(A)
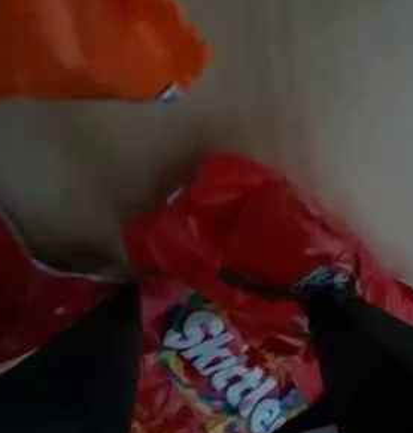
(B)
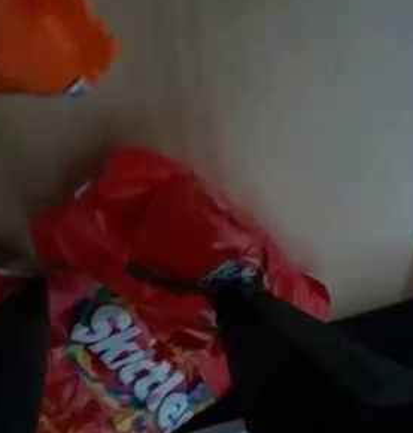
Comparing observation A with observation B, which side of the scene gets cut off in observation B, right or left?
left
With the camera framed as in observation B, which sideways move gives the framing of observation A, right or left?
left
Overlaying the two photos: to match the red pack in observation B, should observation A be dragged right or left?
left
